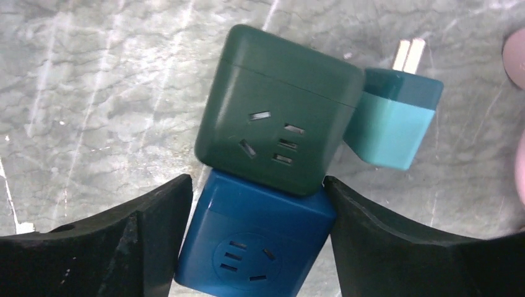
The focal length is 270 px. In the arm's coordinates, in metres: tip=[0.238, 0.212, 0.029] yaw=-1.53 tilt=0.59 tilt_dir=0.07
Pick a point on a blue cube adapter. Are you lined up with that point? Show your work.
Blue cube adapter: at (259, 229)
Going straight down, the gripper lands at: (257, 180)
Gap right in the image ≈ 0.004 m
Gap up in the image ≈ -0.004 m
Image right, in the arm's axes = (cos(yaw), sin(yaw)) = (cos(-1.53), sin(-1.53)) = (0.041, -0.999)
Image up, in the arm's axes = (-sin(yaw), cos(yaw)) = (0.999, 0.041)
Move = gap right × image right + gap up × image up = 0.004 × (0.041, -0.999) + (-0.004) × (0.999, 0.041) = (-0.004, -0.004) m
New position = tip + move = (0.238, 0.212) + (-0.004, -0.004) = (0.234, 0.208) m
Length of the move = √((-0.004)² + (-0.004)²) = 0.006 m
Lined up (within 0.02 m)? 0.006 < 0.02, so yes
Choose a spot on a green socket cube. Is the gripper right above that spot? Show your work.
Green socket cube: at (285, 94)
Going straight down, the gripper lands at: (257, 180)
Gap right in the image ≈ 0.013 m
Gap up in the image ≈ 0.051 m
Image right, in the arm's axes = (cos(yaw), sin(yaw)) = (cos(-1.53), sin(-1.53)) = (0.041, -0.999)
Image up, in the arm's axes = (-sin(yaw), cos(yaw)) = (0.999, 0.041)
Move = gap right × image right + gap up × image up = 0.013 × (0.041, -0.999) + 0.051 × (0.999, 0.041) = (0.051, -0.011) m
New position = tip + move = (0.238, 0.212) + (0.051, -0.011) = (0.289, 0.201) m
Length of the move = √(0.051² + (-0.011)²) = 0.052 m
Lined up (within 0.02 m)? 0.052 ≥ 0.02, so no
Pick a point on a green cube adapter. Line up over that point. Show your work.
Green cube adapter: at (394, 112)
Going straight down, the gripper lands at: (257, 180)
Gap right in the image ≈ 0.063 m
Gap up in the image ≈ 0.041 m
Image right, in the arm's axes = (cos(yaw), sin(yaw)) = (cos(-1.53), sin(-1.53)) = (0.041, -0.999)
Image up, in the arm's axes = (-sin(yaw), cos(yaw)) = (0.999, 0.041)
Move = gap right × image right + gap up × image up = 0.063 × (0.041, -0.999) + 0.041 × (0.999, 0.041) = (0.044, -0.061) m
New position = tip + move = (0.238, 0.212) + (0.044, -0.061) = (0.282, 0.151) m
Length of the move = √(0.044² + (-0.061)²) = 0.075 m
Lined up to begin with (within 0.02 m)? 0.075 ≥ 0.02, so no
